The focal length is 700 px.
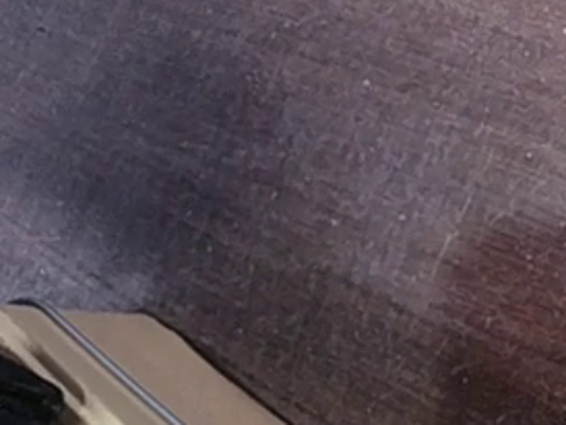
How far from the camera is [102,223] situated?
0.182m

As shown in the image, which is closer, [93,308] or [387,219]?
[387,219]

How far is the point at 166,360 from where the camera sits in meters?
0.145

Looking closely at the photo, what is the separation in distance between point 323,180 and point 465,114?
35mm

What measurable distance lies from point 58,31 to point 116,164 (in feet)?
0.170

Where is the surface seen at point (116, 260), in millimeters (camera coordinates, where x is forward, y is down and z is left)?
(178, 12, 43)

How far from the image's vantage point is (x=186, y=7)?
182 millimetres

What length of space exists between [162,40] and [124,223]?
0.165 feet

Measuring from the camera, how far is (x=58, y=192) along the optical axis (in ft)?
0.625

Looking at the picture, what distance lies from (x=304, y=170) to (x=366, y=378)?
4.9 cm

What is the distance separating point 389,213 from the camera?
0.489 ft

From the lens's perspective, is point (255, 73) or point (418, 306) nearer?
point (418, 306)

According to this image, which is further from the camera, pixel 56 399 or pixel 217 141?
pixel 217 141

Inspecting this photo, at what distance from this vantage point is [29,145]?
0.199 m

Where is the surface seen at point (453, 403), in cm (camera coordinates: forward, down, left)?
(13.6, 3.9, -3.5)

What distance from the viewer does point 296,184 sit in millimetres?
160

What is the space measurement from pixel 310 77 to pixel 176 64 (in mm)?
39

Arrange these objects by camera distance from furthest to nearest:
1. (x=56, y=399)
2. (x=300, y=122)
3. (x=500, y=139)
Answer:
(x=300, y=122), (x=500, y=139), (x=56, y=399)

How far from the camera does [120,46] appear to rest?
18.9 cm

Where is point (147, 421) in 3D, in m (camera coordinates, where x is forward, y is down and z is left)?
(0.114, 0.035, 0.023)

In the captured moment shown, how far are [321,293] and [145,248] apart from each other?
0.161ft

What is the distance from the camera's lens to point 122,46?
0.189 m

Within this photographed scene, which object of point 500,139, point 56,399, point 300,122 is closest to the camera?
point 56,399
